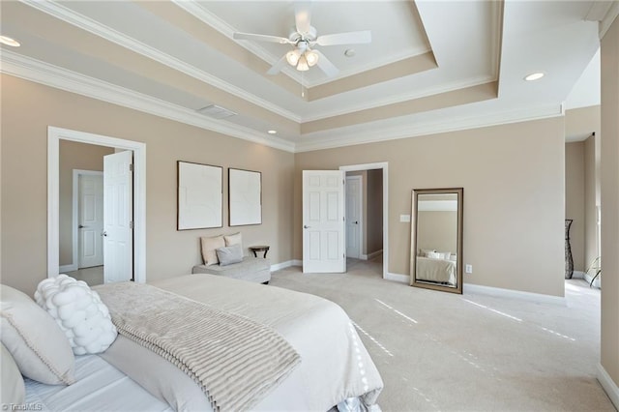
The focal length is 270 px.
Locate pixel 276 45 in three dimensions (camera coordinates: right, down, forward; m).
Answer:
(-0.39, -1.85, 3.10)

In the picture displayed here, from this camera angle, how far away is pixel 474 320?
9.92ft

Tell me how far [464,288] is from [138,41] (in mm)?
5159

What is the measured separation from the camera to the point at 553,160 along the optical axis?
11.7 feet

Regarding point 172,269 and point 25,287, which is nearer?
point 25,287

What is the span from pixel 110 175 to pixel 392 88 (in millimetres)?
4143

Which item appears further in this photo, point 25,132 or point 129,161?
point 129,161

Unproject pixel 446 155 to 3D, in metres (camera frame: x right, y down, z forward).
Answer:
(2.18, -0.81, 4.27)

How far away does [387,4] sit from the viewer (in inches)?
99.3

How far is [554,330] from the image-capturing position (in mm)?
2783

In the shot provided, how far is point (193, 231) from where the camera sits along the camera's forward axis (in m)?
4.01

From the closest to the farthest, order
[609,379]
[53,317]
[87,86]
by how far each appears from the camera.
[53,317]
[609,379]
[87,86]

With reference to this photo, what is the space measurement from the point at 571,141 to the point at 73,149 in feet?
30.6

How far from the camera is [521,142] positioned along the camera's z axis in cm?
375

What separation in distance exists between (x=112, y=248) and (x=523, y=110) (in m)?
6.00

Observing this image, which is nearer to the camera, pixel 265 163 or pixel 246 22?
pixel 246 22

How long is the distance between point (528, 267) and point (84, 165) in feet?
26.4

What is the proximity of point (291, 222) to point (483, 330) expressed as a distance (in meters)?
3.90

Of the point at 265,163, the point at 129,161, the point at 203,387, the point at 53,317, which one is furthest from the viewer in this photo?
the point at 265,163

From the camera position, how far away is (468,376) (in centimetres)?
204

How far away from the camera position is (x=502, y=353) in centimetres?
235

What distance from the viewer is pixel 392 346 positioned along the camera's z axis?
247 cm

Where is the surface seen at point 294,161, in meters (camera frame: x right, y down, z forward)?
(-0.33, -0.98, 5.95)
